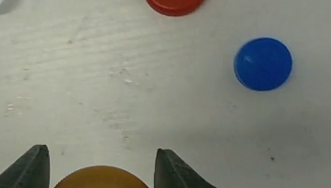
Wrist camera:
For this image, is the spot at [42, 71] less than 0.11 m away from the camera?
No

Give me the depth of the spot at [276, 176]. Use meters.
0.247 m

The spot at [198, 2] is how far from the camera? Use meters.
0.234 m

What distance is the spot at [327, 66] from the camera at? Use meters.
0.242 m

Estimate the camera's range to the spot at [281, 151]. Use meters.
0.246 m

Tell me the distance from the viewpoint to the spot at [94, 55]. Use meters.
0.246 m

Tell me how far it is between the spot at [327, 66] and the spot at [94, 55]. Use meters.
0.134 m

